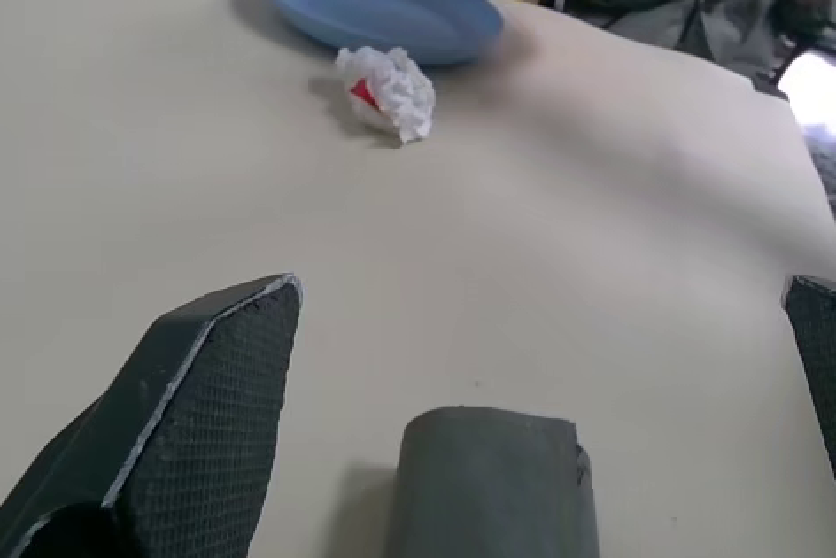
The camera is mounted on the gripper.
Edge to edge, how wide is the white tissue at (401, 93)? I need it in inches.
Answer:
I'd estimate 1.7 in.
